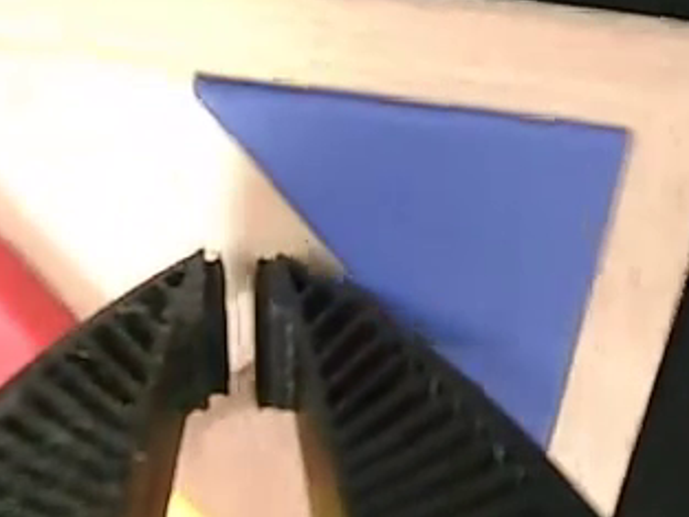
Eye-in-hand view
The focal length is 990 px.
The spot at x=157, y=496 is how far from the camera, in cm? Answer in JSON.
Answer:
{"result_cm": 10.7}
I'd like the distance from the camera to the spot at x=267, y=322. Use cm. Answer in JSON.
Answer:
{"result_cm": 12.3}
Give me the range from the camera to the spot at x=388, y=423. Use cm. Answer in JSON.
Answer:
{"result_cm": 10.5}
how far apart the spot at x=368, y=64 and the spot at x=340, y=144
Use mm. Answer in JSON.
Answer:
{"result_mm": 11}
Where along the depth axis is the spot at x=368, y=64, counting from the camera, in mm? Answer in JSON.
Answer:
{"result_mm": 115}
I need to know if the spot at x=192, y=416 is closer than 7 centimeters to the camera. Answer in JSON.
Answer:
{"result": false}
